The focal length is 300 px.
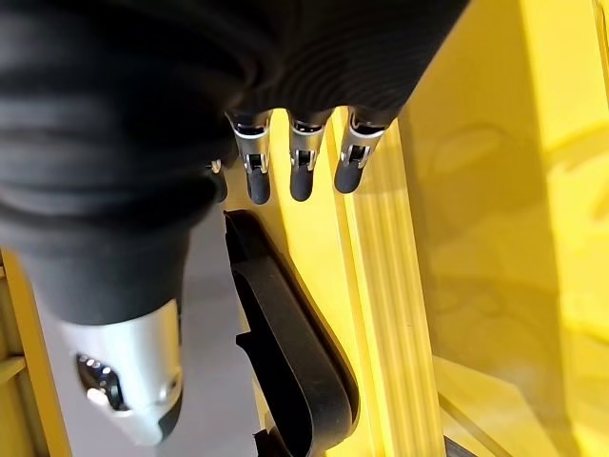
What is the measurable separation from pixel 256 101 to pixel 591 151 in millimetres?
388

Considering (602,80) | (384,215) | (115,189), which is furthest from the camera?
(602,80)

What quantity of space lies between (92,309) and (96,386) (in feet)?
0.073

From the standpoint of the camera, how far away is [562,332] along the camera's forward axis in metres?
0.355

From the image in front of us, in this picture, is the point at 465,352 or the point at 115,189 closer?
the point at 115,189

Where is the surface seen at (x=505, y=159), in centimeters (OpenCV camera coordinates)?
(26.3, -10.3, 36.8)

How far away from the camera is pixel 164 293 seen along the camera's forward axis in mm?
67

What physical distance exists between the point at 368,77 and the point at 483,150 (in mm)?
395

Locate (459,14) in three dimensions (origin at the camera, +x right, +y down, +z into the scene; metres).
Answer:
(0.035, -0.048, 0.062)

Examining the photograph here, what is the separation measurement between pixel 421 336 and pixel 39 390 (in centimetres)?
72.9

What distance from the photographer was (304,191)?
160mm

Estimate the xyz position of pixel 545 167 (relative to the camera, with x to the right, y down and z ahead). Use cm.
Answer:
(28.6, -8.6, 33.7)

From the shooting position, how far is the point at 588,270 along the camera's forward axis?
322 mm

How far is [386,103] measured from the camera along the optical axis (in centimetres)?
8.6

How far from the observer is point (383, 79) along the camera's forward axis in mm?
75

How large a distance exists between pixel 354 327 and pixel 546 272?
0.313m

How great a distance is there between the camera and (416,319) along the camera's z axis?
18.9 cm

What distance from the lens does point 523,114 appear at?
340 millimetres

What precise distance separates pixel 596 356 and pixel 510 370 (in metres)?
0.114

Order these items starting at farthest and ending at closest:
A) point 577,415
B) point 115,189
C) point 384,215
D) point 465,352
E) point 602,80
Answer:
1. point 465,352
2. point 577,415
3. point 602,80
4. point 384,215
5. point 115,189

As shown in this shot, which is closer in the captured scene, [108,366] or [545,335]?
[108,366]

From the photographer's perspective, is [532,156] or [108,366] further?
[532,156]

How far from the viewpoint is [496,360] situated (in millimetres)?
440
